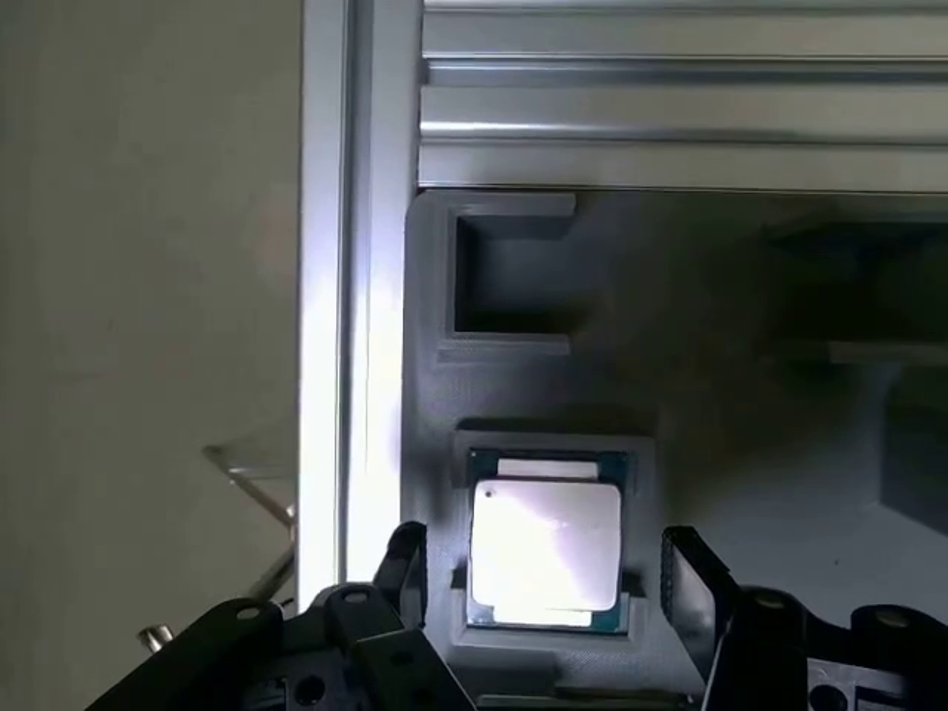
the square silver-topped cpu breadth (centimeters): 4.1
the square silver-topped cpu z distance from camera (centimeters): 16.1
